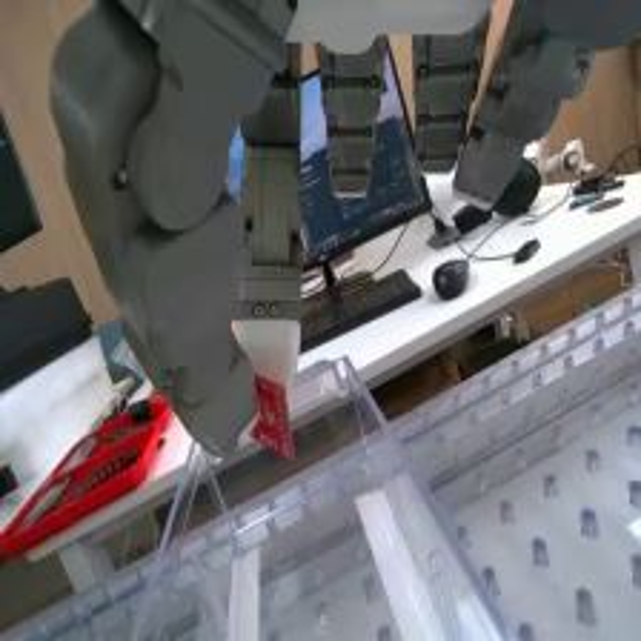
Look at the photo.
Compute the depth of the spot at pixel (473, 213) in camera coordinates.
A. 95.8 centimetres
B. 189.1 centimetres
A.
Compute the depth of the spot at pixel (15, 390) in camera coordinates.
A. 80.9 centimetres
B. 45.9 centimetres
A.
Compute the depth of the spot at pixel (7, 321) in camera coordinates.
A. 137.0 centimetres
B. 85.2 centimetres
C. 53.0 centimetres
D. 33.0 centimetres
B.
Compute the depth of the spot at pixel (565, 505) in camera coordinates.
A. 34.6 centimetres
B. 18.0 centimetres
B.
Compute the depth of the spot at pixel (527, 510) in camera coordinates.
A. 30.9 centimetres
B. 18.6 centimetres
B.
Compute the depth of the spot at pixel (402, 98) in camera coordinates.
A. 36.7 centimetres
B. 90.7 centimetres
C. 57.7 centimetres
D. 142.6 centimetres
B.
